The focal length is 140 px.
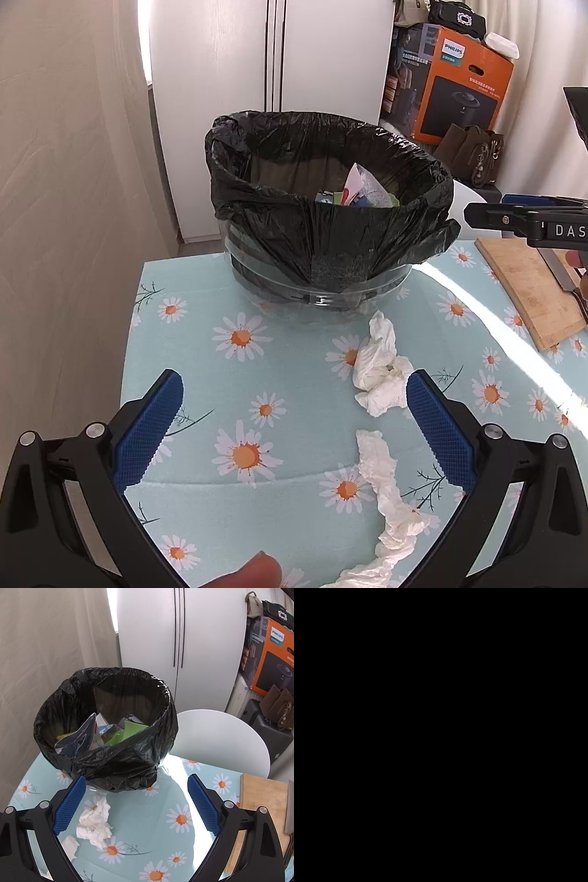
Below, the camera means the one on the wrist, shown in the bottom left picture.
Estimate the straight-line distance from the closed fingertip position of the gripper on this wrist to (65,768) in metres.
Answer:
0.088

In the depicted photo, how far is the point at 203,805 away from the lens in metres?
0.079

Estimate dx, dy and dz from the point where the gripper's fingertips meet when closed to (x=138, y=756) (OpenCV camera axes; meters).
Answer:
(0.000, -0.015, 0.031)

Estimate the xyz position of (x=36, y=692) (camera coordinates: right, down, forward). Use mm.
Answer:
(-485, -193, 452)

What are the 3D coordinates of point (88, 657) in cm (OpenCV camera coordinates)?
(-35.4, -48.8, 70.6)

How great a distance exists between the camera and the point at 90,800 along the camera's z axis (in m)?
0.270

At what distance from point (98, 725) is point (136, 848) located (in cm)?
28.6

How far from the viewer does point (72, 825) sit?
0.225m

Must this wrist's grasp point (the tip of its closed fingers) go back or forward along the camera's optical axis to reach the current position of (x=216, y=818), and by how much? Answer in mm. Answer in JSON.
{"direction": "back", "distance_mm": 66}

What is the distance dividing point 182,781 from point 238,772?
16.8 cm

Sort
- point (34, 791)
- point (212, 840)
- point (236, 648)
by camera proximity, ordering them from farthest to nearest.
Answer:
point (236, 648) → point (34, 791) → point (212, 840)

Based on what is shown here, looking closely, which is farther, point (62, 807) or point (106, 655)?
point (106, 655)

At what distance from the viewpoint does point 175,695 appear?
121.7 centimetres

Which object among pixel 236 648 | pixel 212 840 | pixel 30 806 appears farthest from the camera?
pixel 236 648

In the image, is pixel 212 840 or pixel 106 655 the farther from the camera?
pixel 106 655

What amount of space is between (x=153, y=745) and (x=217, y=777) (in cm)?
23.7

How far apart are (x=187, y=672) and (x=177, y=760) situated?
3.047 feet

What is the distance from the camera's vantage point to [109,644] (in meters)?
0.878

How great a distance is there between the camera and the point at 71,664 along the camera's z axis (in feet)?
1.997

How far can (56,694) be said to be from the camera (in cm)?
23.4

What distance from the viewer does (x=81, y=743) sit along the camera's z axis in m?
0.180

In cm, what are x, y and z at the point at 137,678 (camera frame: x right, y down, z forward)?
(-1.9, -12.1, 28.1)

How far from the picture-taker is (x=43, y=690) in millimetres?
486

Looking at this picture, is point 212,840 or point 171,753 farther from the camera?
point 171,753

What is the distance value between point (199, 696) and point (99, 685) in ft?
3.456

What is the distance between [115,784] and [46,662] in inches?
25.60

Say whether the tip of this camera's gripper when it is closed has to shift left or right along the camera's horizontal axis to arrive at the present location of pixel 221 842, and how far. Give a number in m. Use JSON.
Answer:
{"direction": "right", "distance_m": 0.046}
